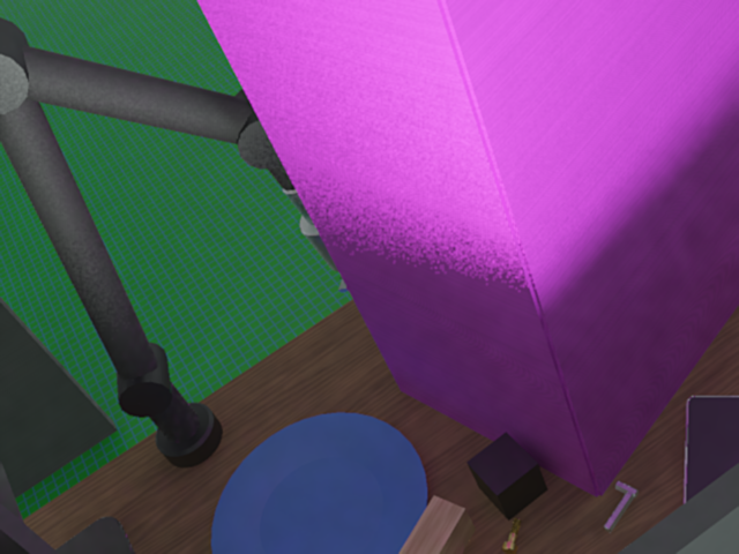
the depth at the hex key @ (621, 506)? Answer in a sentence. I'd say 99.9 centimeters.
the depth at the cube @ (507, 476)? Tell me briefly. About 101.2 centimeters from the camera.
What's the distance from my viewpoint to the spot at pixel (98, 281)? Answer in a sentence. It's roughly 101.8 centimeters from the lens.
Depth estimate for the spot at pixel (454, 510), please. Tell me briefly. 101.6 centimeters or so.
